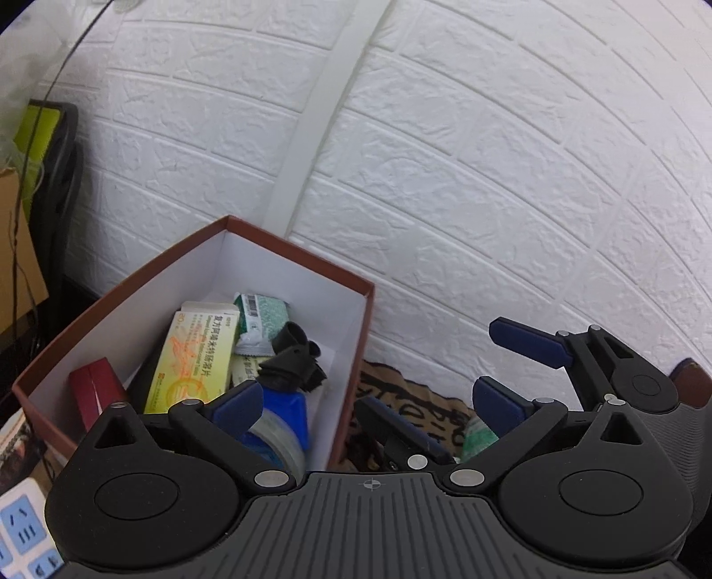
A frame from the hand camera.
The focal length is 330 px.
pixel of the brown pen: no brown pen in view
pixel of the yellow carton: column 195, row 356
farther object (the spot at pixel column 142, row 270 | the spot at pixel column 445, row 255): the spot at pixel column 445, row 255
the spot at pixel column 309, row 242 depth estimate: 14.4 inches
